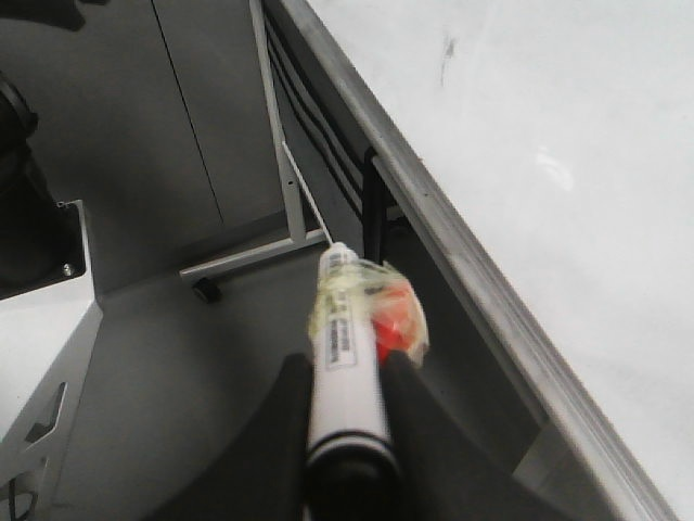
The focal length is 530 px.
[request] Can you see whether the spot at (596,20) or the spot at (652,474) is farther from the camera?
[reply] spot at (596,20)
[request] Can you see whether the spot at (239,288) or the spot at (370,479) is farther from the camera?
[reply] spot at (239,288)
[request] Can you see whether the spot at (249,303) or the spot at (508,100) is farther from the camera?
[reply] spot at (249,303)
[request] Checking: how far is the spot at (455,191) from my camera right now? [centimetres] Digits only.
[reply] 30.1
[request] What is the true 3D distance from the spot at (370,479) to the spot at (652,474)? [centimetres] Digits only.
[reply] 17.8
